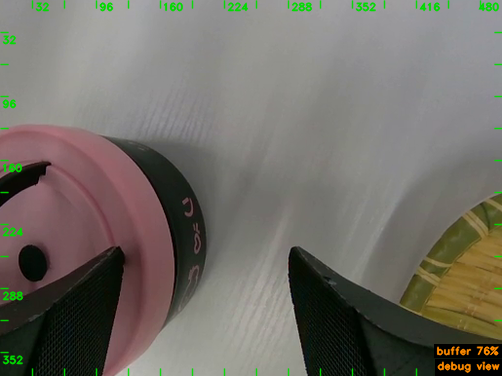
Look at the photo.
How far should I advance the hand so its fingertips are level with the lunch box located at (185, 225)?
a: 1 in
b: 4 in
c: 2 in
a
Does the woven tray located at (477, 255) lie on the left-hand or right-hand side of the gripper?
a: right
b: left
a
